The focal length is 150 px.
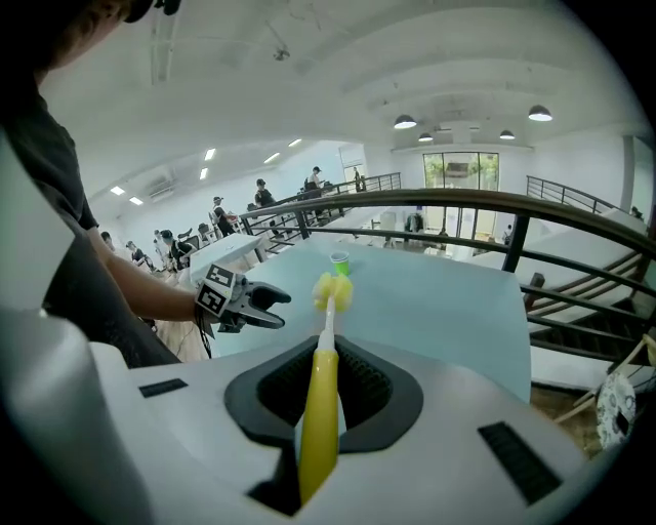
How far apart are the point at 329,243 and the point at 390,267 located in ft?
1.479

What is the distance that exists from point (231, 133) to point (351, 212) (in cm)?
369.5

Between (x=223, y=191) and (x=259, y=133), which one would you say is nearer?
(x=259, y=133)

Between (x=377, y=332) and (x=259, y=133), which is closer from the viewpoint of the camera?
(x=377, y=332)

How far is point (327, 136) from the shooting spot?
3.323m

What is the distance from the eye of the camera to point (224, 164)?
401.7 cm

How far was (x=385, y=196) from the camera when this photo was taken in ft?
2.331

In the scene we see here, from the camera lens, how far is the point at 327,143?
4.656 metres

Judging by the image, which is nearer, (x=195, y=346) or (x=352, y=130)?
(x=195, y=346)

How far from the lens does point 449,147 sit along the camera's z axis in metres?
3.734

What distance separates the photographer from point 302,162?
4.991 m

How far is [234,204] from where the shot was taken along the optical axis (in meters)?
4.765

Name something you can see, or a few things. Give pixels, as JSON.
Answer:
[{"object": "brush", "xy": [321, 410]}]

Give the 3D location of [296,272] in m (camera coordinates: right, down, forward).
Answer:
(-0.143, 0.056, 0.742)

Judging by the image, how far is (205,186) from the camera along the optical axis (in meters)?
4.013

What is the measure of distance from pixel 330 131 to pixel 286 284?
4.332 m

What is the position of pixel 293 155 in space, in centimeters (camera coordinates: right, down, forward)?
(-119.9, -390.7, 500.1)

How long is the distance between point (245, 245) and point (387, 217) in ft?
17.217
